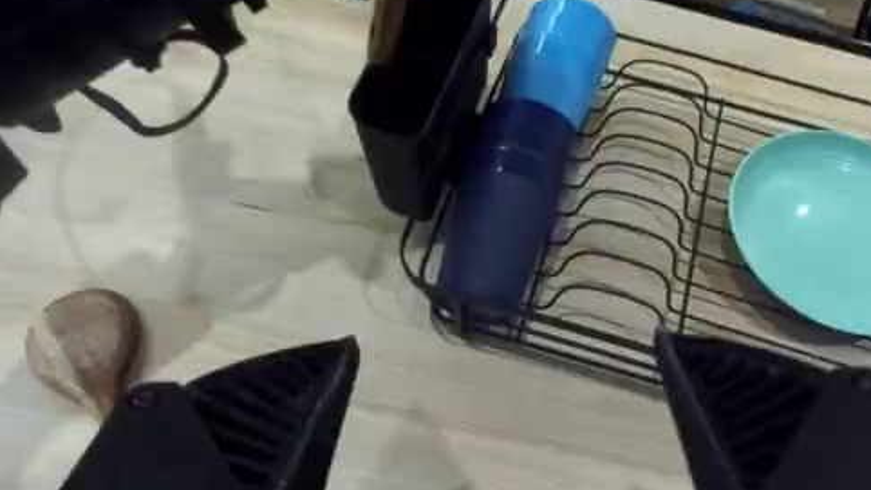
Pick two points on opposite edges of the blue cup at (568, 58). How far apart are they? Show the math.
Physical size ~ 6.9 cm
Endpoints: (517, 38), (602, 72)
Size in the image = sqrt((602 - 517)**2 + (72 - 38)**2) = 92 px
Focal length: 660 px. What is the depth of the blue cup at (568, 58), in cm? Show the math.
Distance = focal length * physical size / size in the image = 660 * 6.9 / 92 = 49.5 cm
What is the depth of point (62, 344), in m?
0.435
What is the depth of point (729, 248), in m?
0.518
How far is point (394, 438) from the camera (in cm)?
43.8
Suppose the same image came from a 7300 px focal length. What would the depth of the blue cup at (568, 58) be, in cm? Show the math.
Distance = focal length * physical size / size in the image = 7300 * 6.9 / 92 = 547.5 cm
